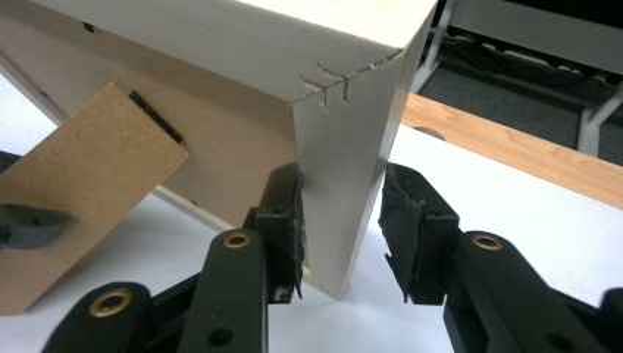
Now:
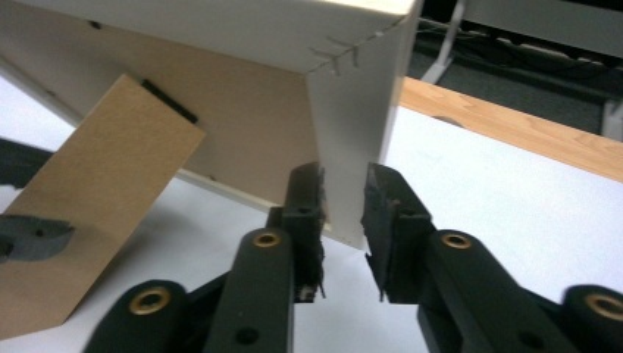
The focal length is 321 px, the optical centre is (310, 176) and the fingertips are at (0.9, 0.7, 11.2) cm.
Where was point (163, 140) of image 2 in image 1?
[145, 154]
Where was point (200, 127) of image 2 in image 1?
[184, 147]
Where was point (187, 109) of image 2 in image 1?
[173, 127]
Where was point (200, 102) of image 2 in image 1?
[186, 121]
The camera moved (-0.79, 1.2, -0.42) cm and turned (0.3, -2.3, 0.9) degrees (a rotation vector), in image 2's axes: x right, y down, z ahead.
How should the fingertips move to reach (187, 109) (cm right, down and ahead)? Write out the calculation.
Match in image 1: (173, 127)
Lens distortion: small
With the camera's turn undone = (173, 127) rotated by (-0.3, 2.3, -0.9) degrees = (187, 132)
Parallax in y = 132 - 109 = 23 px
Pixels from centre = 132 - 176 = -44 px
Depth = (focal length * move down - pixels from centre * move ahead) / parallax = (321 * 1.2 - (-44) * (-0.42)) / 23 = (385.2 - 18.48) / 23 = 366.72 / 23 = 15.9 cm
Right of the camera = (x - centre x) * depth / focal length = (187 - 310) * 15.9 / 321 = -6.1 cm
Down from the camera = (y - centre y) * depth / focal length = (109 - 176) * 15.9 / 321 = -3.3 cm
From the fingertips = (right, down, depth) - fingertips = (-6.1, -3.3, 15.9) - (0.9, 0.7, 11.2) = (-7.0, -4.0, 4.7) cm
Between the fingers? no
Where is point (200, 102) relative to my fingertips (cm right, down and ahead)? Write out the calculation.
Match in image 1: (186, 121)
Lens distortion: small
With the camera's turn undone = (186, 121) rotated by (-0.3, 2.3, -0.9) degrees = (200, 125)
Parallax in y = 125 - 102 = 23 px
Pixels from centre = 125 - 176 = -51 px
Depth = (focal length * move down - pixels from centre * move ahead) / parallax = (321 * 1.2 - (-51) * (-0.42)) / 23 = (385.2 - 21.42) / 23 = 363.78 / 23 = 15.8 cm
Right of the camera = (x - centre x) * depth / focal length = (200 - 310) * 15.8 / 321 = -5.4 cm
Down from the camera = (y - centre y) * depth / focal length = (102 - 176) * 15.8 / 321 = -3.6 cm
From the fingertips = (right, down, depth) - fingertips = (-5.4, -3.6, 15.8) - (0.9, 0.7, 11.2) = (-6.3, -4.3, 4.6) cm
Between the fingers? no
